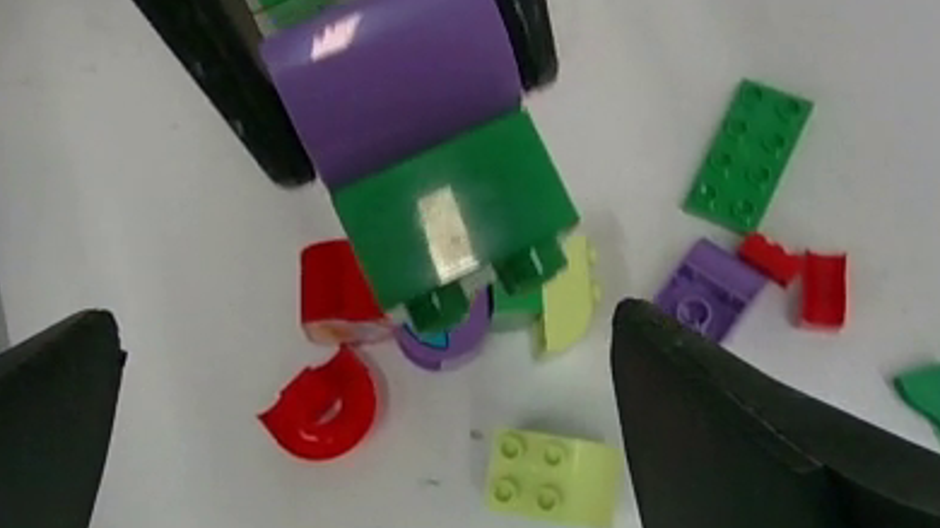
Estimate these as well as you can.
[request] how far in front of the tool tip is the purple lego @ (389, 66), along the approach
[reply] 1.8cm
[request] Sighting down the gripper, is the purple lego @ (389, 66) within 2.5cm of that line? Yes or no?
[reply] no
